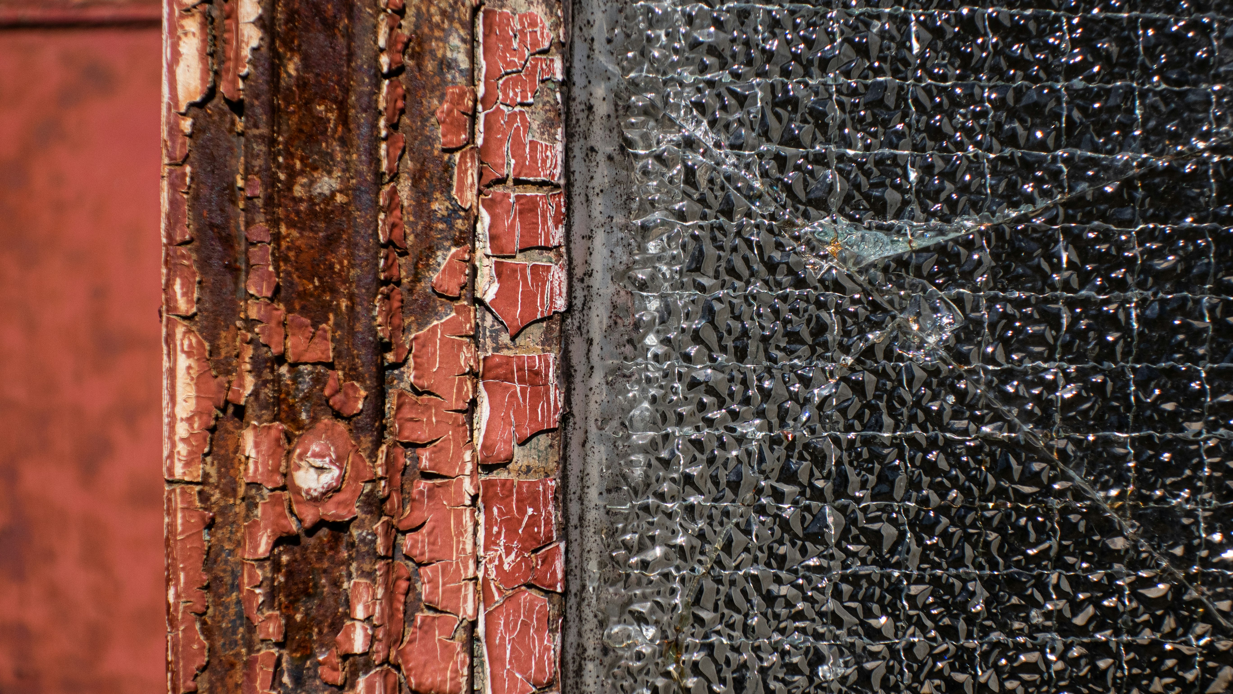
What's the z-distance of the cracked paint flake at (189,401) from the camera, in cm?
About 10.7 cm.
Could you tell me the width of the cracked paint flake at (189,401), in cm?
Close to 1.0 cm.
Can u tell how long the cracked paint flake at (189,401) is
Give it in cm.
close to 2.8 cm
